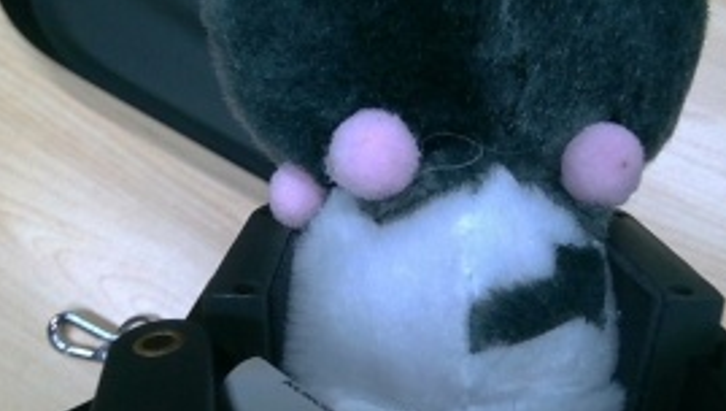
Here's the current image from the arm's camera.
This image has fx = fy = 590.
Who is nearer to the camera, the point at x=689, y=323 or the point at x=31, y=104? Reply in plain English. The nearer one is the point at x=689, y=323.
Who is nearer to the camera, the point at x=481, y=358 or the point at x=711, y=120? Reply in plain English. The nearer one is the point at x=481, y=358.
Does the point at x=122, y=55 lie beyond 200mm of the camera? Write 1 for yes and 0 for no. 1
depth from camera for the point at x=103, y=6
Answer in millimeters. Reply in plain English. 333mm from the camera.
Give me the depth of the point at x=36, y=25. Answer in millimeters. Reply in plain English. Approximately 334mm.
